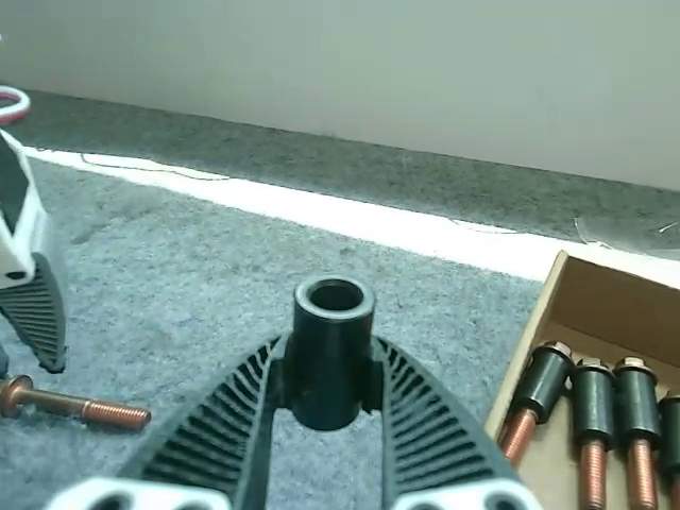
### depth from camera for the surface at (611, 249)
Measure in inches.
13.8 inches

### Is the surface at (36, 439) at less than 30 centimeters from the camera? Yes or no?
yes

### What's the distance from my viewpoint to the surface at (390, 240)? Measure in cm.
35.6 centimeters

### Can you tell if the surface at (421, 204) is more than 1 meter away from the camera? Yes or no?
no

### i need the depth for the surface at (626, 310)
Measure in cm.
26.1 centimeters

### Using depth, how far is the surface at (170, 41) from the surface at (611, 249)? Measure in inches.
18.1 inches

